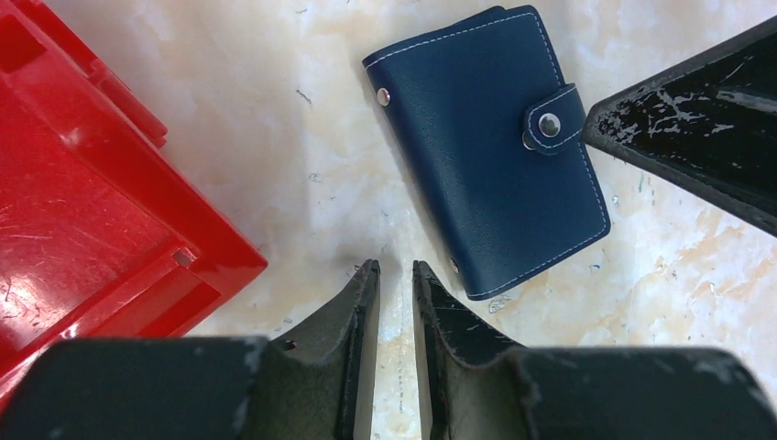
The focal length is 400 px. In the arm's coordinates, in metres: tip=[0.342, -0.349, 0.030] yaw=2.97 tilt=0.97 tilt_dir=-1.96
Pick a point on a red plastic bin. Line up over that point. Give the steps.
Red plastic bin: pixel (125, 258)
Spot straight below the gripper: (385, 269)
Offset right in the image ~ -0.092 m
Offset up in the image ~ 0.004 m
Image right, in the arm's axes = (cos(yaw), sin(yaw)) = (cos(2.97), sin(2.97)) = (-0.985, 0.171)
Image up, in the arm's axes = (-sin(yaw), cos(yaw)) = (-0.171, -0.985)
Move = offset right * image right + offset up * image up = -0.092 * (-0.985, 0.171) + 0.004 * (-0.171, -0.985) = (0.090, -0.020) m
New position = tip + move = (0.342, -0.349) + (0.090, -0.020) = (0.432, -0.369) m
Length of the move = sqrt(0.090**2 + (-0.020)**2) = 0.092 m
Lined up already (within 0.02 m)? 0.092 >= 0.02, so no
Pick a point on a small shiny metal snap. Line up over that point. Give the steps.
Small shiny metal snap: pixel (549, 119)
Spot straight below the gripper: (385, 269)
Offset right in the image ~ 0.060 m
Offset up in the image ~ 0.061 m
Image right, in the arm's axes = (cos(yaw), sin(yaw)) = (cos(2.97), sin(2.97)) = (-0.985, 0.171)
Image up, in the arm's axes = (-sin(yaw), cos(yaw)) = (-0.171, -0.985)
Move = offset right * image right + offset up * image up = 0.060 * (-0.985, 0.171) + 0.061 * (-0.171, -0.985) = (-0.070, -0.050) m
New position = tip + move = (0.342, -0.349) + (-0.070, -0.050) = (0.272, -0.399) m
Length of the move = sqrt((-0.070)**2 + (-0.050)**2) = 0.086 m
Lined up already (within 0.02 m)? 0.086 >= 0.02, so no
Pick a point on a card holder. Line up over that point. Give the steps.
Card holder: pixel (484, 110)
Spot straight below the gripper: (385, 269)
Offset right in the image ~ 0.034 m
Offset up in the image ~ 0.064 m
Image right, in the arm's axes = (cos(yaw), sin(yaw)) = (cos(2.97), sin(2.97)) = (-0.985, 0.171)
Image up, in the arm's axes = (-sin(yaw), cos(yaw)) = (-0.171, -0.985)
Move = offset right * image right + offset up * image up = 0.034 * (-0.985, 0.171) + 0.064 * (-0.171, -0.985) = (-0.044, -0.057) m
New position = tip + move = (0.342, -0.349) + (-0.044, -0.057) = (0.298, -0.406) m
Length of the move = sqrt((-0.044)**2 + (-0.057)**2) = 0.072 m
Lined up already (within 0.02 m)? 0.072 >= 0.02, so no
